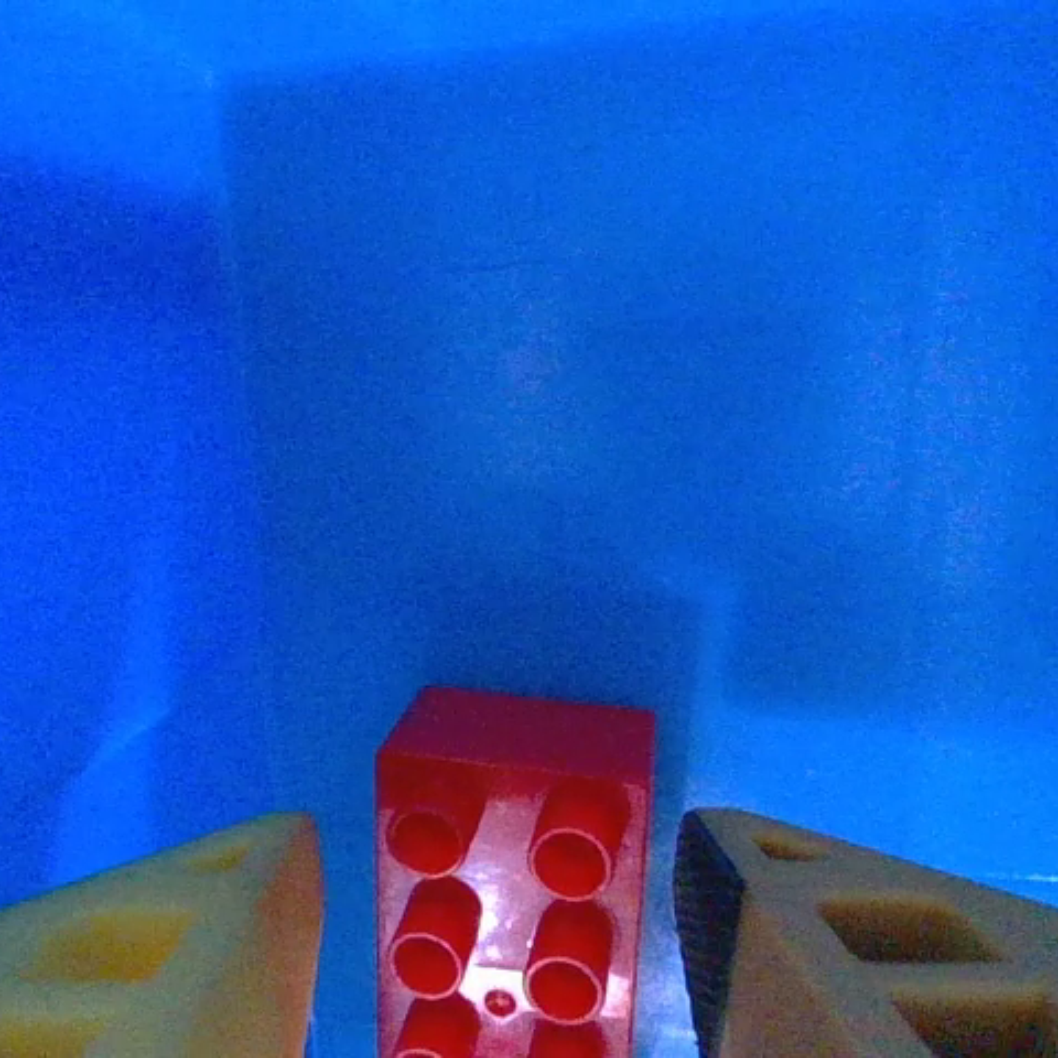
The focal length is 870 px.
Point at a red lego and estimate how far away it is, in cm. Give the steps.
Pixel: (516, 884)
Edge pixels: (378, 872), (644, 872)
Span in pixels = 644 - 378 = 266 px
True span ≈ 3.0 cm
Depth = focal length × true span / span in pixels = 870 × 3.0 / 266 = 9.8 cm
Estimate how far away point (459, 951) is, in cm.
9.3
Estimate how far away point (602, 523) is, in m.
0.108
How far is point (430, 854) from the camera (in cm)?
9.4
